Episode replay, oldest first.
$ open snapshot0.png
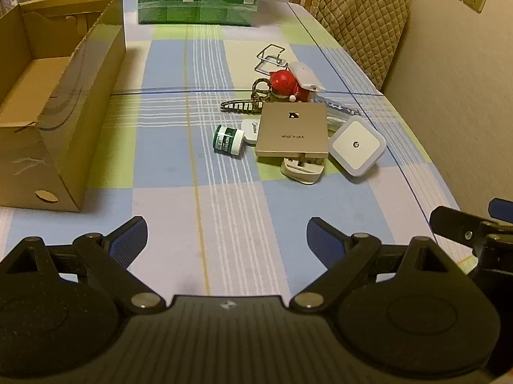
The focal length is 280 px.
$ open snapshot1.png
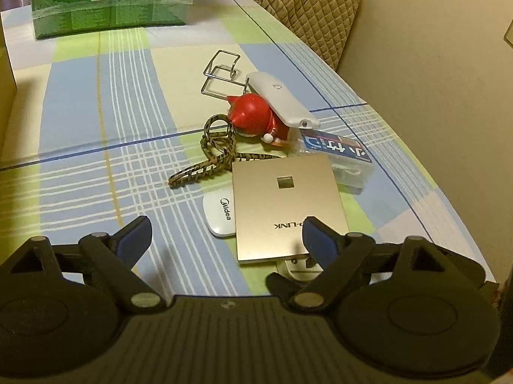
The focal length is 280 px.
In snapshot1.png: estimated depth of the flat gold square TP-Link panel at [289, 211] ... 20.9 cm
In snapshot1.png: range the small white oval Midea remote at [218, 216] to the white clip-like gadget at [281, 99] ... 14.3 cm
